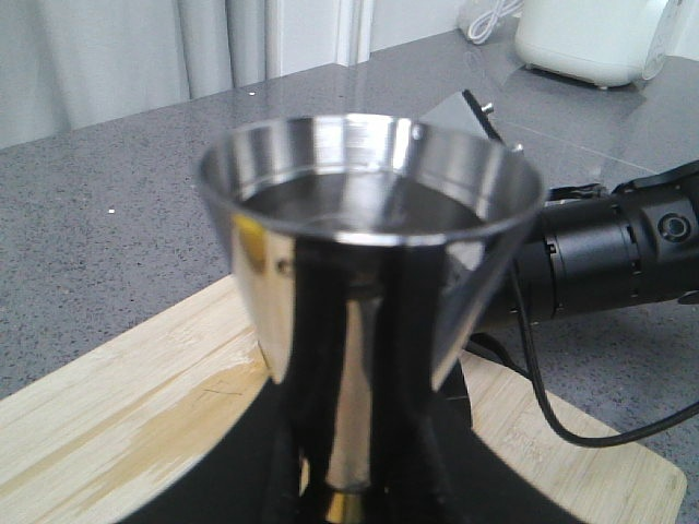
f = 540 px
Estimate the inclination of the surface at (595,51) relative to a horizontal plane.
88°
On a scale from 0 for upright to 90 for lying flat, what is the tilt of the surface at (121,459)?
90°
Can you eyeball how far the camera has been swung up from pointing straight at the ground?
52°
